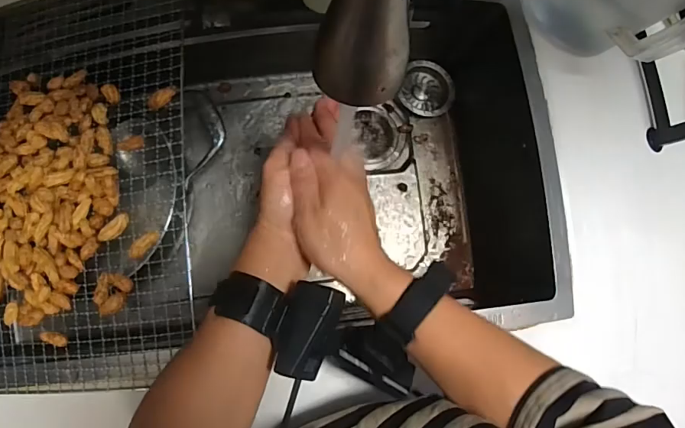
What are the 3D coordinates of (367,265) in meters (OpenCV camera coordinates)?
(0.018, 0.037, 0.339)

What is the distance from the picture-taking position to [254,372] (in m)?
0.319

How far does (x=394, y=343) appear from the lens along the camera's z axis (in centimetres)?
33.9

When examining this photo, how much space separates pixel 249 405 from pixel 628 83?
57.3 cm

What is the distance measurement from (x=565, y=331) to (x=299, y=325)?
32.0 cm

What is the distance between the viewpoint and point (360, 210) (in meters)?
0.352

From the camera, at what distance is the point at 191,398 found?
294 mm

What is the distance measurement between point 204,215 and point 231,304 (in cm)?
33.8

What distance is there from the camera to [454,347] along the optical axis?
307 mm

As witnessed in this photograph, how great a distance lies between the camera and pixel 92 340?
1.289ft

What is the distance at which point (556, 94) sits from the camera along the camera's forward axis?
0.492 metres

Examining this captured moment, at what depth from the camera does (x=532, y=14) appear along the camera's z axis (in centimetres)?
49.3

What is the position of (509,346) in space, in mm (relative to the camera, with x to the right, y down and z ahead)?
(119, 89, 307)

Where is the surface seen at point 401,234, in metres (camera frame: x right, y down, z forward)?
(0.082, 0.028, 0.656)

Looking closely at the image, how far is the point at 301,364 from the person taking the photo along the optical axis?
31.5cm
